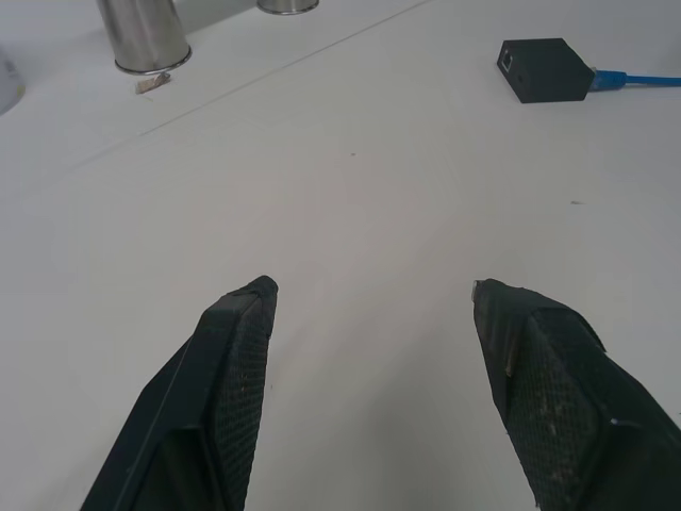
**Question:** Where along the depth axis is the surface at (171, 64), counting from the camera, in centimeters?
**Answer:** About 33.4 cm.

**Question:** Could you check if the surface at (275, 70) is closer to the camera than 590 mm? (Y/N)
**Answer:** Y

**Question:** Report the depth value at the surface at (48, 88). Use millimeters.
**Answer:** 310 mm from the camera.

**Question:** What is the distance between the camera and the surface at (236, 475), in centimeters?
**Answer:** 6.9 cm.

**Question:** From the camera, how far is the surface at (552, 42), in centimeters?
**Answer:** The camera is 29.9 cm from the surface at (552, 42).

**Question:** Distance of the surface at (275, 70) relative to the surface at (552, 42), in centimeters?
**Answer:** Looks like 20.5 cm.

